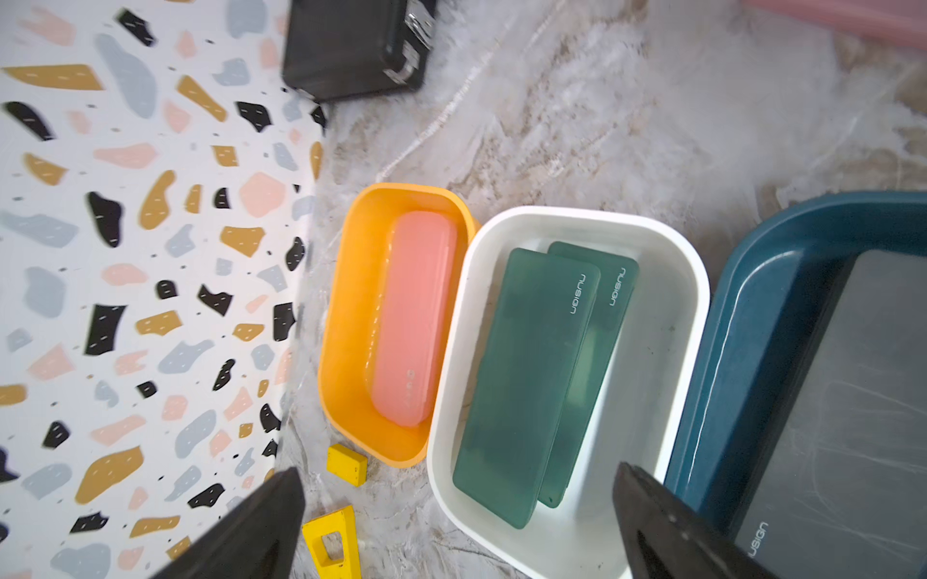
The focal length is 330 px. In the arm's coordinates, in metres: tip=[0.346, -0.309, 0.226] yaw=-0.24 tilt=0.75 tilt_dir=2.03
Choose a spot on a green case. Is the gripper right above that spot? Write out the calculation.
Green case: at (542, 314)
Spot straight below the gripper: (585, 384)
Gap right in the image: about -0.022 m
Gap up in the image: about 0.052 m
Image right, in the arm's axes = (cos(yaw), sin(yaw)) = (cos(-0.24), sin(-0.24)) = (0.971, -0.238)
Image up, in the arm's axes = (-sin(yaw), cos(yaw)) = (0.238, 0.971)
Move = gap right * image right + gap up * image up = -0.022 * (0.971, -0.238) + 0.052 * (0.238, 0.971) = (-0.009, 0.056) m
Target = tip + move = (0.346, -0.309) + (-0.009, 0.056) = (0.337, -0.253) m
Length of the move = sqrt((-0.009)^2 + 0.056^2) = 0.057 m
Lined up (within 0.02 m)? 0.057 >= 0.02, so no
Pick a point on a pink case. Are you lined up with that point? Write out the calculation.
Pink case: at (407, 366)
Spot straight below the gripper: (585, 384)
Gap right in the image: about -0.181 m
Gap up in the image: about 0.005 m
Image right, in the arm's axes = (cos(yaw), sin(yaw)) = (cos(-0.24), sin(-0.24)) = (0.971, -0.238)
Image up, in the arm's axes = (-sin(yaw), cos(yaw)) = (0.238, 0.971)
Move = gap right * image right + gap up * image up = -0.181 * (0.971, -0.238) + 0.005 * (0.238, 0.971) = (-0.175, 0.048) m
Target = tip + move = (0.346, -0.309) + (-0.175, 0.048) = (0.171, -0.261) m
Length of the move = sqrt((-0.175)^2 + 0.048^2) = 0.181 m
Lined up (within 0.02 m)? 0.181 >= 0.02, so no
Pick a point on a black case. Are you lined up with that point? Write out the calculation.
Black case: at (358, 45)
Spot straight below the gripper: (585, 384)
Gap right in the image: about -0.210 m
Gap up in the image: about 0.329 m
Image right, in the arm's axes = (cos(yaw), sin(yaw)) = (cos(-0.24), sin(-0.24)) = (0.971, -0.238)
Image up, in the arm's axes = (-sin(yaw), cos(yaw)) = (0.238, 0.971)
Move = gap right * image right + gap up * image up = -0.210 * (0.971, -0.238) + 0.329 * (0.238, 0.971) = (-0.126, 0.369) m
Target = tip + move = (0.346, -0.309) + (-0.126, 0.369) = (0.220, 0.060) m
Length of the move = sqrt((-0.126)^2 + 0.369^2) = 0.390 m
Lined up (within 0.02 m)? 0.390 >= 0.02, so no
